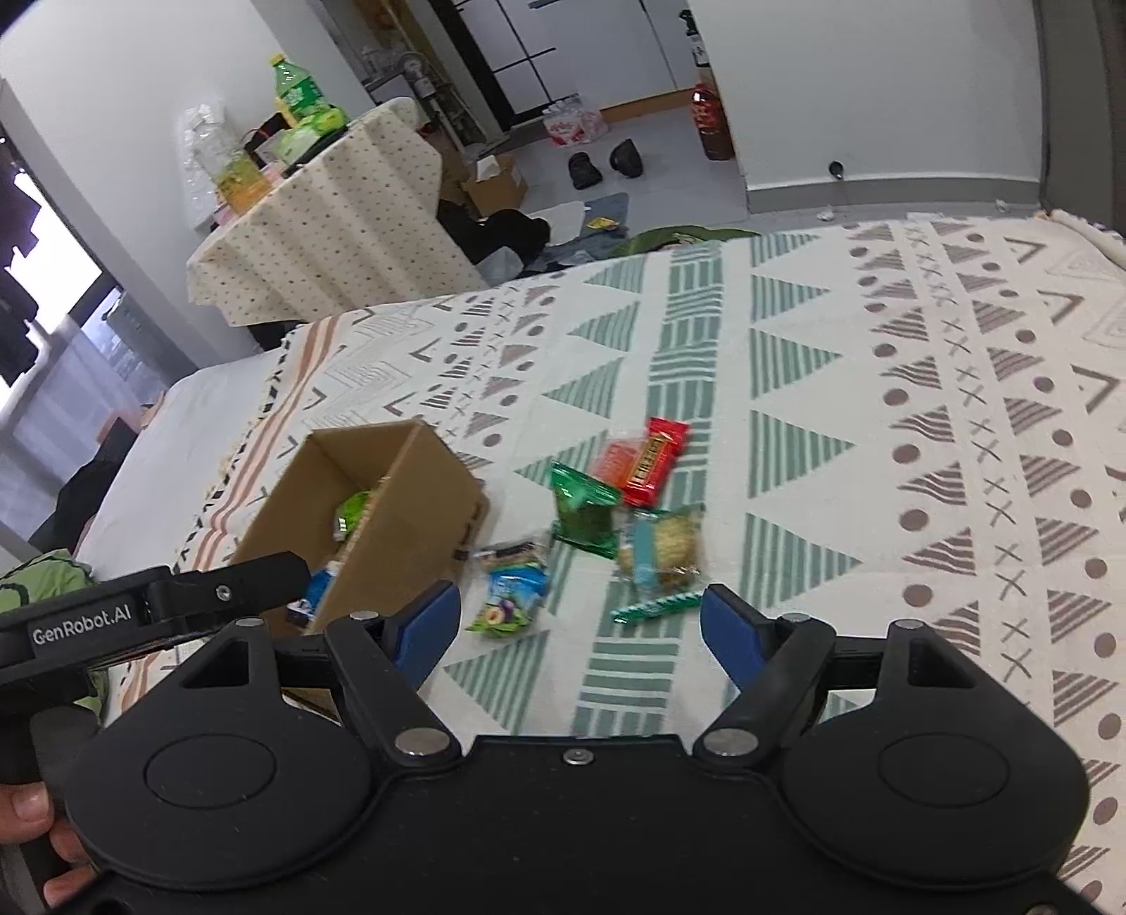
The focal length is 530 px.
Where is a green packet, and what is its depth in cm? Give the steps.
Pixel: (584, 500)
Edges: (581, 548), (586, 475)
Span in the image = sqrt((586 - 581)**2 + (548 - 475)**2) = 73 px
Actual span ~ 4.9 cm
Distance = focal length * actual span / span in the image = 530 * 4.9 / 73 = 35.6 cm
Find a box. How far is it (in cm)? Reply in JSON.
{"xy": [502, 192], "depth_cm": 188.5}
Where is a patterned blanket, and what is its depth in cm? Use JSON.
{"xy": [901, 402], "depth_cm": 31.0}
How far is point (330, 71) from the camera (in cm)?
126.2
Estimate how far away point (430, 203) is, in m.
0.927
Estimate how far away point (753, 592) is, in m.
0.284
